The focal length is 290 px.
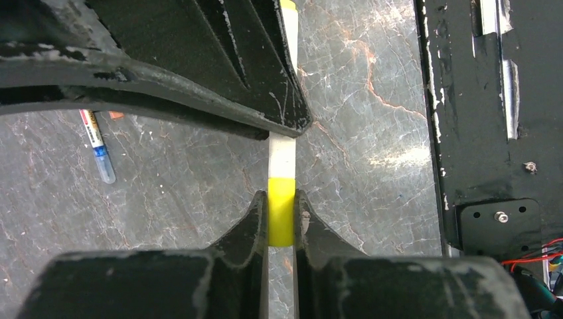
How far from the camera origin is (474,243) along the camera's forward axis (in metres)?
0.284

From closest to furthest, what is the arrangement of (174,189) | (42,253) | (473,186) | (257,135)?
1. (257,135)
2. (473,186)
3. (174,189)
4. (42,253)

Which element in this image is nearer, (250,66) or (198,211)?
(250,66)

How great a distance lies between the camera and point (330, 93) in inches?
11.11

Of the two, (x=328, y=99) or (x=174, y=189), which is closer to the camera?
(x=328, y=99)

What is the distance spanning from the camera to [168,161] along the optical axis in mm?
318

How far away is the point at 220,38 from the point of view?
0.090 meters

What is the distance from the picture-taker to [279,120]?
0.110 metres

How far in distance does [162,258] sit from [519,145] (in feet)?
1.076

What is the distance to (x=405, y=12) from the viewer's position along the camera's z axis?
261 mm

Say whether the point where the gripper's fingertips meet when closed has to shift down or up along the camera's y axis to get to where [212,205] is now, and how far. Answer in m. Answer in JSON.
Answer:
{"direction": "down", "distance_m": 0.032}

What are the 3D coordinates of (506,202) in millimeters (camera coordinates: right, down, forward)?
(211, 40, 272)

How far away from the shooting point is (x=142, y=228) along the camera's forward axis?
13.34 inches

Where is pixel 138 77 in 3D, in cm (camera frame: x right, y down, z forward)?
(-3.5, -1.9, 6.7)

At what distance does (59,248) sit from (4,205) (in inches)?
3.42

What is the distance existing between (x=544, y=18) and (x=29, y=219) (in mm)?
590

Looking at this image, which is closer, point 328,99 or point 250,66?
point 250,66

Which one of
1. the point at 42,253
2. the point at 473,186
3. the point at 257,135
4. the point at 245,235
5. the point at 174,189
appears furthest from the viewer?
the point at 42,253

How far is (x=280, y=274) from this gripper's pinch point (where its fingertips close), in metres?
0.054

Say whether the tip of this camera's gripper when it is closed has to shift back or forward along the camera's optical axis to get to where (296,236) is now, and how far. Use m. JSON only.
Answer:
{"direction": "back", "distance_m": 0.062}

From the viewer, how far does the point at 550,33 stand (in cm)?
24.6

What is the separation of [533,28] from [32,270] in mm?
616

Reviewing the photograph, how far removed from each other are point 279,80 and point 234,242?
0.206 ft

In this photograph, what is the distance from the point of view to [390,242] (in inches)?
11.89

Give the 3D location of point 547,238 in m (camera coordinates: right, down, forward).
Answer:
(0.252, 0.076, 0.274)

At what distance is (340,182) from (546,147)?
0.623 ft

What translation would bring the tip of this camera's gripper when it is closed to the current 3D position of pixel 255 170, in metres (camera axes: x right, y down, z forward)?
(-0.031, -0.008, 0.158)
